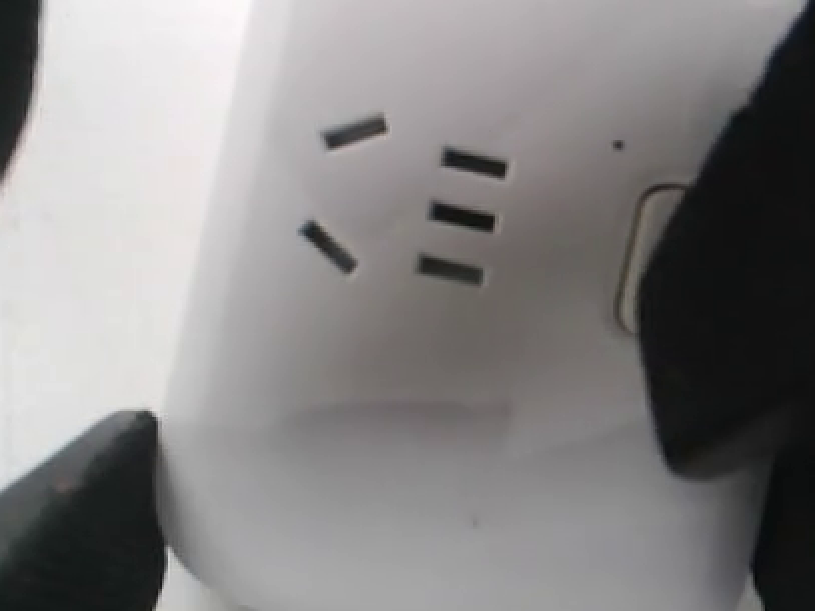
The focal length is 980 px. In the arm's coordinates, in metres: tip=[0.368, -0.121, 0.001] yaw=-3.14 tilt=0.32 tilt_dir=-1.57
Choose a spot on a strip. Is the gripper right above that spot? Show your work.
Strip: at (417, 319)
Going straight down, the gripper lands at: (466, 519)
Gap right in the image: about -0.006 m
Gap up in the image: about 0.026 m
Image right, in the arm's axes = (cos(yaw), sin(yaw)) = (cos(-3.14), sin(-3.14)) = (-1.000, -0.002)
Image up, in the arm's axes = (-sin(yaw), cos(yaw)) = (0.002, -1.000)
Move = gap right * image right + gap up * image up = -0.006 * (-1.000, -0.002) + 0.026 * (0.002, -1.000) = (0.006, -0.026) m
Goal = tip + move = (0.368, -0.121) + (0.006, -0.026) = (0.374, -0.147) m
Length of the move = sqrt(0.006^2 + (-0.026)^2) = 0.027 m
Lined up (within 0.02 m)? 0.027 >= 0.02, so no
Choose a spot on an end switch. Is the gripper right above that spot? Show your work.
End switch: at (639, 251)
Going straight down, the gripper lands at: (466, 519)
Gap right in the image: about 0.018 m
Gap up in the image: about 0.033 m
Image right, in the arm's axes = (cos(yaw), sin(yaw)) = (cos(-3.14), sin(-3.14)) = (-1.000, -0.002)
Image up, in the arm's axes = (-sin(yaw), cos(yaw)) = (0.002, -1.000)
Move = gap right * image right + gap up * image up = 0.018 * (-1.000, -0.002) + 0.033 * (0.002, -1.000) = (-0.018, -0.033) m
Goal = tip + move = (0.368, -0.121) + (-0.018, -0.033) = (0.350, -0.154) m
Length of the move = sqrt((-0.018)^2 + (-0.033)^2) = 0.038 m
Lined up (within 0.02 m)? 0.038 >= 0.02, so no
